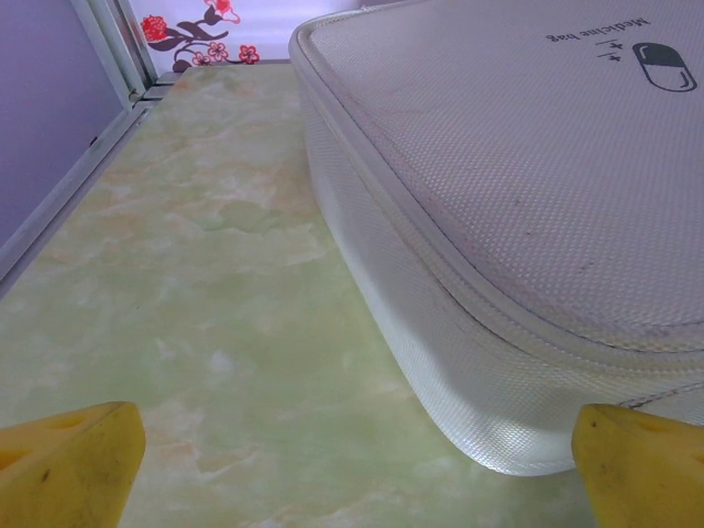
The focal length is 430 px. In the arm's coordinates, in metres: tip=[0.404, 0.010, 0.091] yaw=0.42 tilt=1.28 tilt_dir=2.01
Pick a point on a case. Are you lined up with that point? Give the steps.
Case: pixel (528, 220)
Going straight down, the gripper lands at: (370, 502)
Offset right in the image ~ 0.045 m
Offset up in the image ~ 0.040 m
Image right, in the arm's axes = (cos(yaw), sin(yaw)) = (cos(0.42), sin(0.42)) = (0.913, 0.408)
Image up, in the arm's axes = (-sin(yaw), cos(yaw)) = (-0.408, 0.913)
Move = offset right * image right + offset up * image up = 0.045 * (0.913, 0.408) + 0.040 * (-0.408, 0.913) = (0.025, 0.055) m
New position = tip + move = (0.404, 0.010) + (0.025, 0.055) = (0.429, 0.065) m
Distance to move = sqrt(0.025**2 + 0.055**2) = 0.060 m
Lined up (within 0.02 m)? 0.060 >= 0.02, so no
